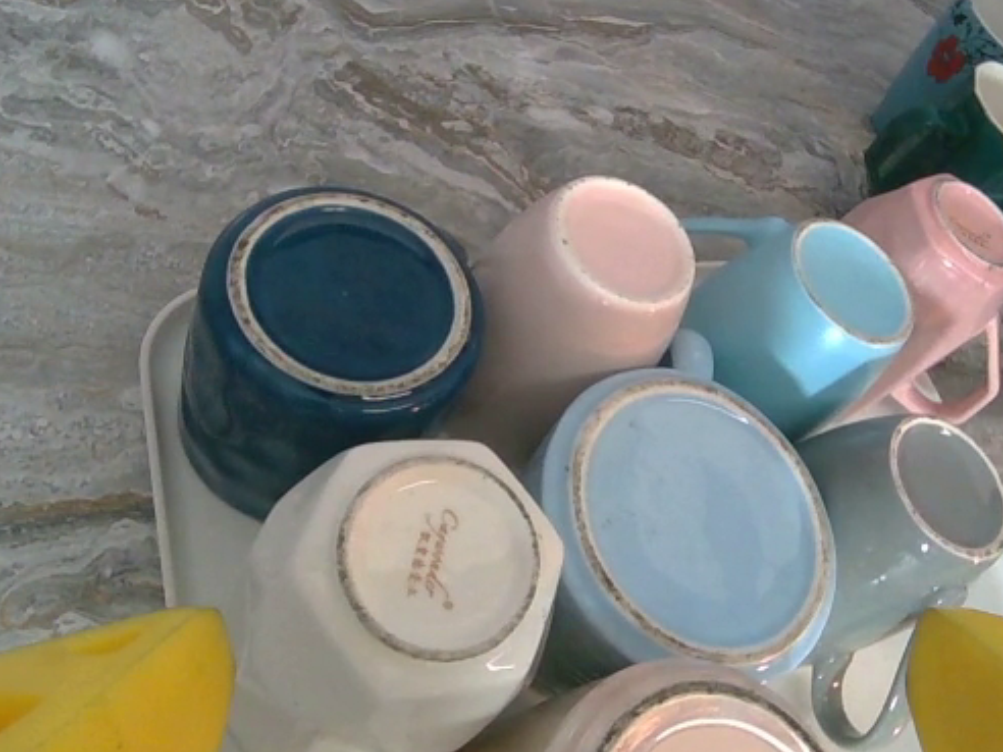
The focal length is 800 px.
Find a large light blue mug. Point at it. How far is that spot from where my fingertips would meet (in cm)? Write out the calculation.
Where the fingertips would meet: pixel (569, 654), depth ≈ 9.3 cm
Large light blue mug: pixel (804, 316), depth ≈ 28.6 cm
Ahead = object depth - fingertip depth = 28.6 - 9.3 = 19.3 cm
Right of the fingertips ≈ 8.7 cm
Down from the fingertips ≈ -4.8 cm
Distance = √(ahead² + right² + down²) = √(19.3² + 8.7² + (-4.8)²) = 21.7 cm
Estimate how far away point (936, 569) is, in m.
0.253
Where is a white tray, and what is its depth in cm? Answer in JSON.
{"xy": [206, 536], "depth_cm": 26.2}
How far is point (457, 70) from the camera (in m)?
0.430
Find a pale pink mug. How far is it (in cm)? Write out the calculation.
Position in the image: (586, 280)
Opposite edges: (496, 238), (601, 378)
Size in the image = √((601 - 496)² + (378 - 238)²) = 175 px
True size ≈ 5.8 cm
Depth = focal length × true size / size in the image = 800 × 5.8 / 175 = 26.5 cm
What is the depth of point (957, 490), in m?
0.267
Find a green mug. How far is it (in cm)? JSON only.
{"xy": [993, 137], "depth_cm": 40.3}
